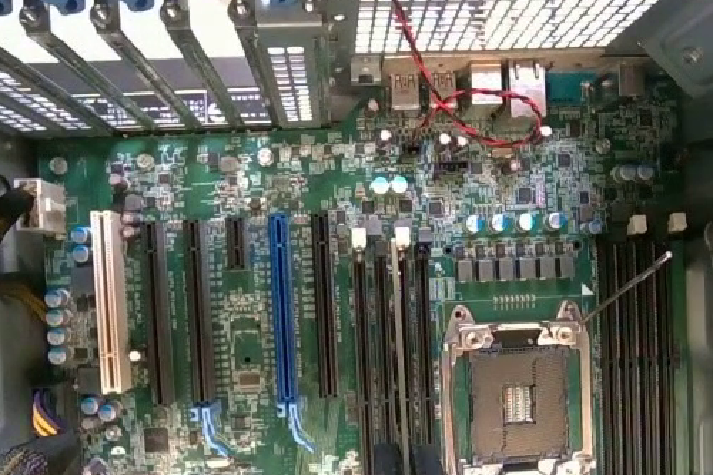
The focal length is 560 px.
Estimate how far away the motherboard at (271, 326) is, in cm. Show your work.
Real span ≈ 31.9 cm
Endpoints: (49, 353), (682, 279)
Span in pixels = sqrt((682 - 49)^2 + (353 - 279)^2) = 637 px
Depth = focal length * real span / span in pixels = 560 * 31.9 / 637 = 28.0 cm
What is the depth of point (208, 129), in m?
0.274
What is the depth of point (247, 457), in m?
0.282
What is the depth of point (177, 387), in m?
0.279
